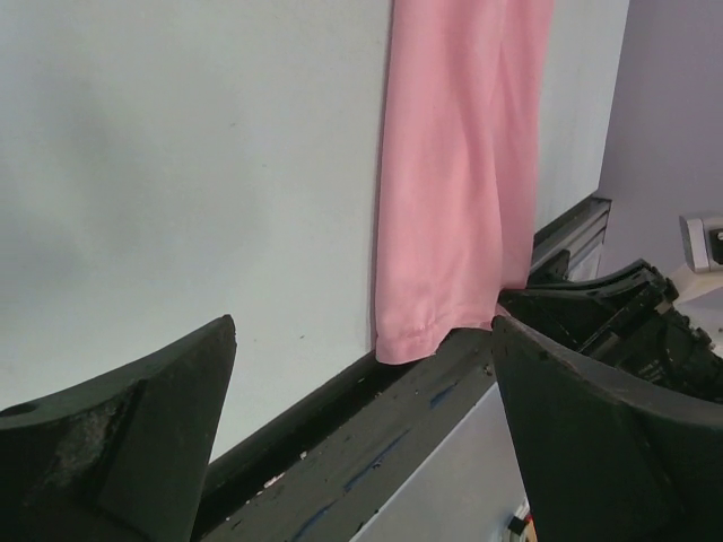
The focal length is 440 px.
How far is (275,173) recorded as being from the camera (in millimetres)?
216

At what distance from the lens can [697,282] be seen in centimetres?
32.4

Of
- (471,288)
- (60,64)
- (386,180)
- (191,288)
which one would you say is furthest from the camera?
(471,288)

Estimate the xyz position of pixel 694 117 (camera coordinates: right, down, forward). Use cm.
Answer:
(47.2, -22.5, 62.8)

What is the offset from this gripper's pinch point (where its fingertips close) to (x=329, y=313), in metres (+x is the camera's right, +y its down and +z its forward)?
(-0.021, 0.006, 0.124)

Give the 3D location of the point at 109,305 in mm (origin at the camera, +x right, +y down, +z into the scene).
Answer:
(-101, 12, 173)

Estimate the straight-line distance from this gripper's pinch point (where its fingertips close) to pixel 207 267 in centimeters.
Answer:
9.0

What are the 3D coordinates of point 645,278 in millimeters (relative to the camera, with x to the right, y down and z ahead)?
(223, 3, 348)

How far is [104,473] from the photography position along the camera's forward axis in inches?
3.00

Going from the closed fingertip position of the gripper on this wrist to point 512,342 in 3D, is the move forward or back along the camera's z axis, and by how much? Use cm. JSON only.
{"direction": "back", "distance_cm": 2.0}

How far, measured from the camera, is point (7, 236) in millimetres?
144

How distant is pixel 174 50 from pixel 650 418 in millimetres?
184

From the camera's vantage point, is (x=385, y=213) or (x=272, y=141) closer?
(x=272, y=141)

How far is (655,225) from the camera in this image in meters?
0.71

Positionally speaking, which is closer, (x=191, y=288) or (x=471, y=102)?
(x=191, y=288)

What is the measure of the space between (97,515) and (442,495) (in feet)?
1.58

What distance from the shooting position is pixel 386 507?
39.3cm

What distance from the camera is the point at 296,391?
0.27m

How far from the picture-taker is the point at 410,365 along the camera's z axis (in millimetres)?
371

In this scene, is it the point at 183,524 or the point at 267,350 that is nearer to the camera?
the point at 183,524

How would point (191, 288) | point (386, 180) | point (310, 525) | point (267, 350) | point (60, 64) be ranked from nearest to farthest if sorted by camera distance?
point (60, 64), point (191, 288), point (267, 350), point (386, 180), point (310, 525)

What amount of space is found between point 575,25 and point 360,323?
0.40 metres

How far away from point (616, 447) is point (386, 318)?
0.749 feet

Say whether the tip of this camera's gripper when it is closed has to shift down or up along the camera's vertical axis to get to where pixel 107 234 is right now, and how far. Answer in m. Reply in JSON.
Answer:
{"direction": "up", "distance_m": 0.033}

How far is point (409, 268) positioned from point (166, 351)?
211mm

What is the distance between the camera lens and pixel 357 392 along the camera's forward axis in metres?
0.33

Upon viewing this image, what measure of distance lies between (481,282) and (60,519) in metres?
0.35
